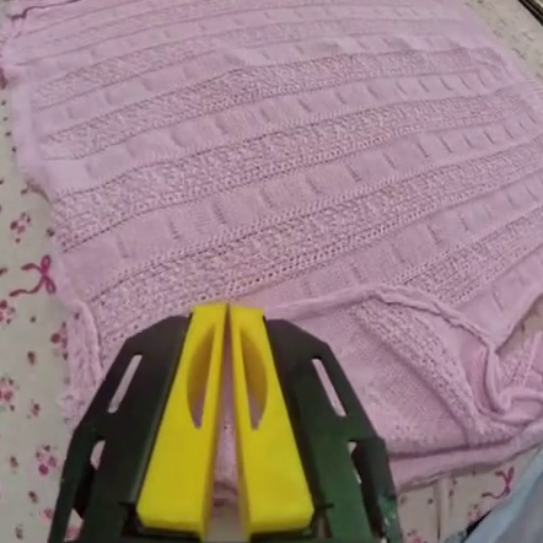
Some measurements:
- depth of the surface at (15, 114)
Round it.
- 0.20 m
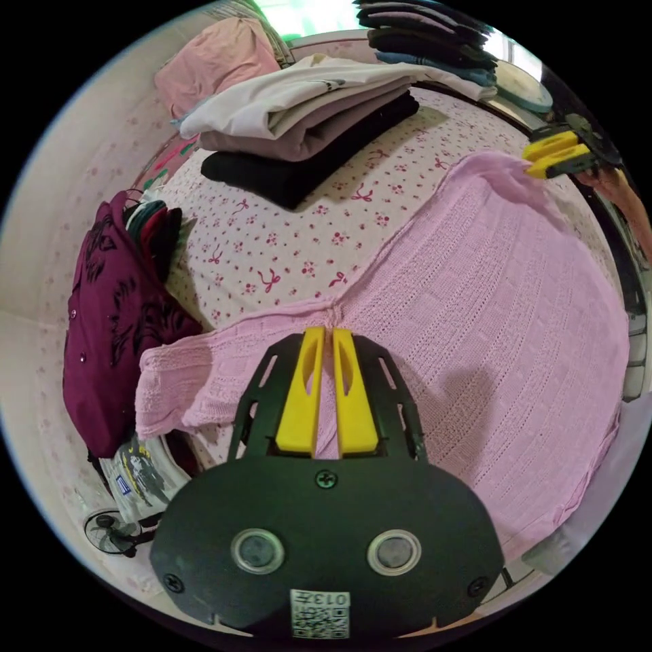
- depth of the surface at (488, 314)
Round it.
- 0.14 m
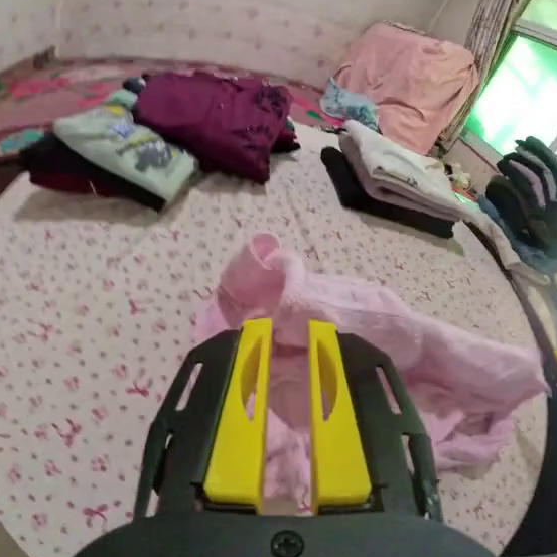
- depth of the surface at (223, 446)
Round it.
- 0.07 m
